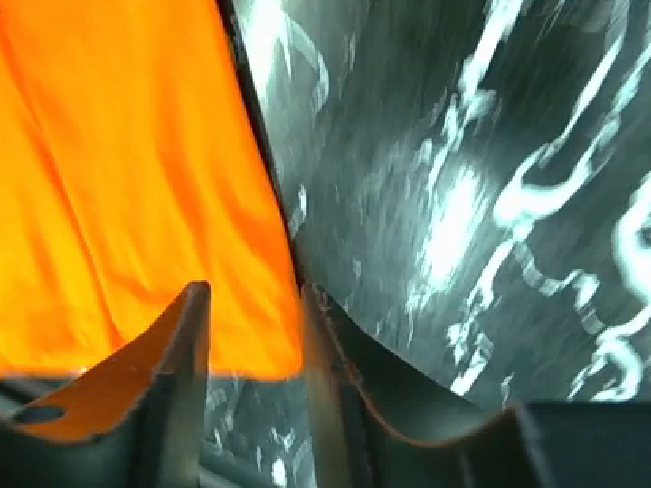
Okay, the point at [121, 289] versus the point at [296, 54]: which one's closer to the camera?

the point at [296, 54]

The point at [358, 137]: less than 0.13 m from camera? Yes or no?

no

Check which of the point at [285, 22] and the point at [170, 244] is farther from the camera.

the point at [170, 244]

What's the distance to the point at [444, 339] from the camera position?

approximately 0.255 m

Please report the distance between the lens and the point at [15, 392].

approximately 0.346 m

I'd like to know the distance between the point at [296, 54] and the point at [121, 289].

approximately 0.135 m

